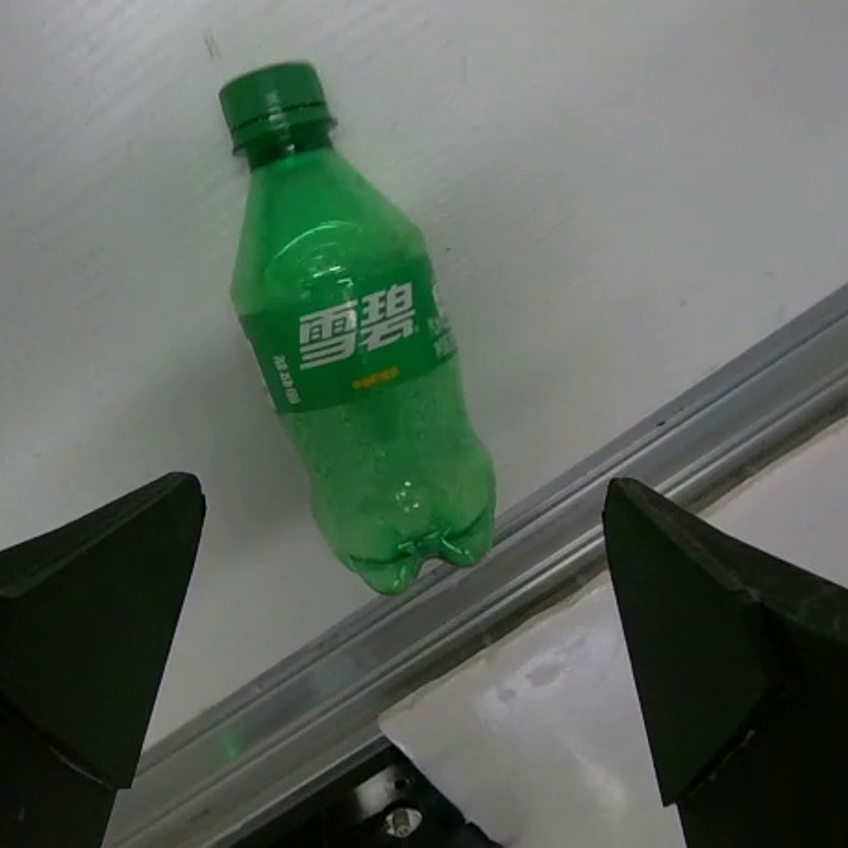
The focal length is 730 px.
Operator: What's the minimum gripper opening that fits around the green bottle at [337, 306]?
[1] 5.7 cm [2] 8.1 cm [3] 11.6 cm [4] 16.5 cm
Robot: 1
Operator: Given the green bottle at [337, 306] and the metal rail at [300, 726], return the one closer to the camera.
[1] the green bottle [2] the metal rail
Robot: 1
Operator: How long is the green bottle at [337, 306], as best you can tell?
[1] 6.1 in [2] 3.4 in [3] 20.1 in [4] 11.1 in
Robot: 1
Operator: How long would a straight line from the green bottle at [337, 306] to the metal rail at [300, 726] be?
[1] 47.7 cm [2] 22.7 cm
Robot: 2
